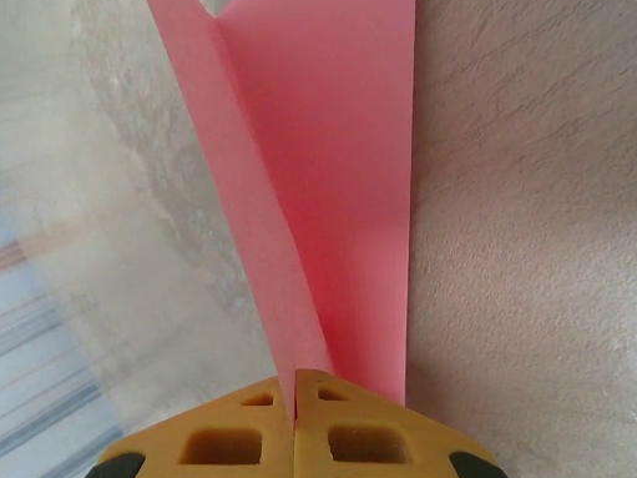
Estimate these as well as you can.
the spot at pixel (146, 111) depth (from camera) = 0.21 m
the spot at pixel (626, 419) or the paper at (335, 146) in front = the spot at pixel (626, 419)
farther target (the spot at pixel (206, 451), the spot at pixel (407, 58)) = the spot at pixel (407, 58)
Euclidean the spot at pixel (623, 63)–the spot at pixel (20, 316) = 0.73 m
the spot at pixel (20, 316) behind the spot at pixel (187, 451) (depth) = 0.57 m
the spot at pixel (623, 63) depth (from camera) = 0.08 m
